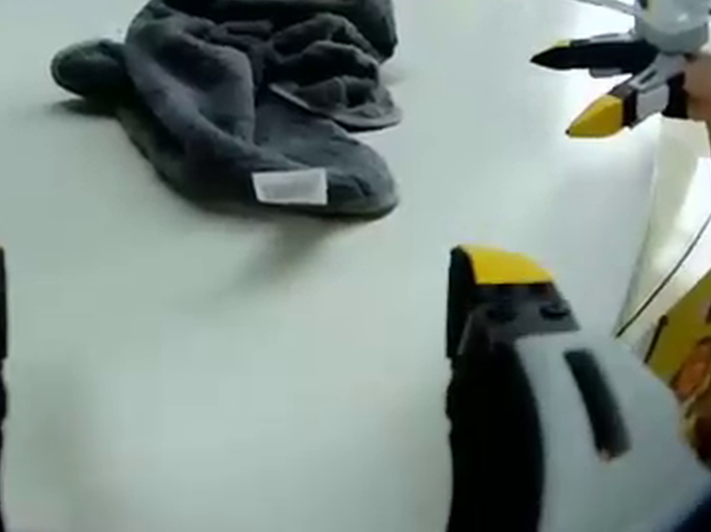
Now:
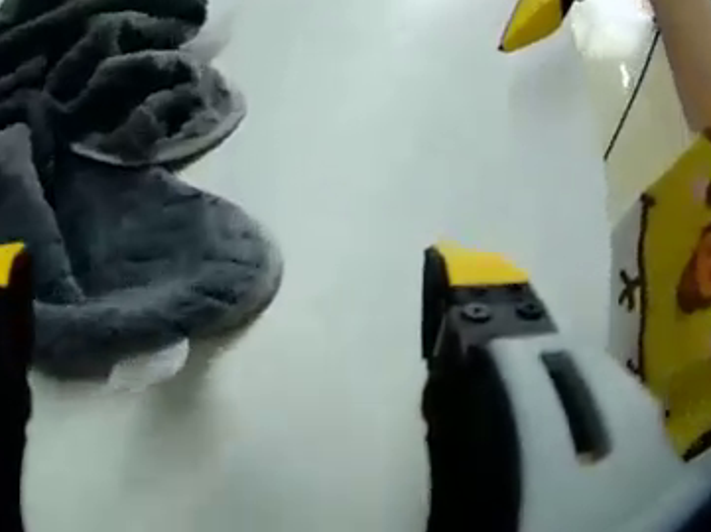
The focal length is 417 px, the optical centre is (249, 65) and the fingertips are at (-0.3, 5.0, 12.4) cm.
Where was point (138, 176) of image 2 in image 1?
[315, 119]
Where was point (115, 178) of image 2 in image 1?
[296, 115]
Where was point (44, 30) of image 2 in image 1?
[278, 6]
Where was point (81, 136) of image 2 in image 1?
[281, 81]
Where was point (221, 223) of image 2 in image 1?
[367, 161]
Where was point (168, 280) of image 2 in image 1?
[322, 171]
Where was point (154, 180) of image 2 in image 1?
[326, 125]
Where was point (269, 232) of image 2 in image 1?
[395, 184]
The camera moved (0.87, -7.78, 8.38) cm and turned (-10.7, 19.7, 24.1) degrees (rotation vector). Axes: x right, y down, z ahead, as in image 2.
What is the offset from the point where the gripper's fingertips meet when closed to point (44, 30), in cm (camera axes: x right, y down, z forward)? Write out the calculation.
Same point in image 1: (278, 6)
Lens distortion: significant, but it mostly cancels in the depth
Without the rotation = (278, 6) rotated by (10.7, -19.7, -24.1) degrees = (86, -55)
Shift in y = -55 - 30 = -85 px
Pixels from centre = -55 - 65 = -120 px
Depth = (focal length * move down - pixels from centre * move ahead) / shift = (417 * (-7.78) - (-120) * 8.38) / (-85) = (-3244.26 - (-1005.6)) / (-85) = -2238.66 / (-85) = 26.3 cm
Right of the camera ≈ -14.3 cm
Down from the camera ≈ -2.4 cm
From the fingertips = (right, down, depth) - fingertips = (-14.3, -2.4, 26.3) - (-0.3, 5.0, 12.4) = (-14.0, -7.4, 13.9) cm
Between the fingers? no
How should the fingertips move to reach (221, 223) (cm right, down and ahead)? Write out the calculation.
Same point in image 1: (367, 161)
Lens distortion: small
Without the rotation = (367, 161) rotated by (10.7, -19.7, -24.1) degrees = (235, 57)
Shift in y = 57 - 223 = -166 px
Pixels from centre = 57 - 65 = -8 px
Depth = (focal length * move down - pixels from centre * move ahead) / shift = (417 * (-7.78) - (-8) * 8.38) / (-166) = (-3244.26 - (-67.04)) / (-166) = -3177.22 / (-166) = 19.1 cm
Right of the camera ≈ -1.4 cm
Down from the camera ≈ 7.6 cm
From the fingertips = (right, down, depth) - fingertips = (-1.4, 7.6, 19.1) - (-0.3, 5.0, 12.4) = (-1.1, 2.6, 6.7) cm
Between the fingers? no
